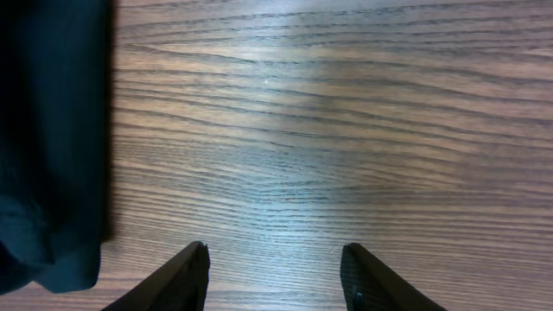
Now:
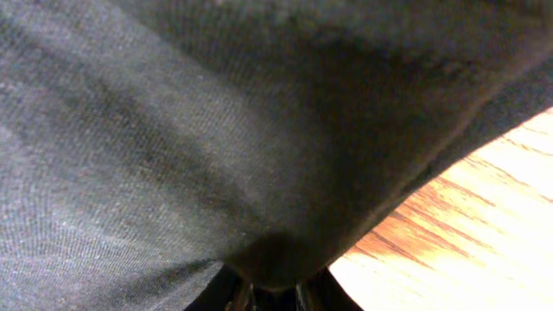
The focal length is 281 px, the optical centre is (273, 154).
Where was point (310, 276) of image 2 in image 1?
on the gripper
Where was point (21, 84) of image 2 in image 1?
out of view
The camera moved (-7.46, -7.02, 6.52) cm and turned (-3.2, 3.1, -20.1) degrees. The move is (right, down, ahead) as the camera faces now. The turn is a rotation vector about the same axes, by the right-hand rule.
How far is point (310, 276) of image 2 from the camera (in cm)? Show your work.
Match in image 1: it moves with the camera, so can't triangulate
Estimated depth ≈ 6.8 cm
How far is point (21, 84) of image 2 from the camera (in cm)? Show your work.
Match in image 1: out of view, so can't triangulate
Estimated depth ≈ 6.7 cm
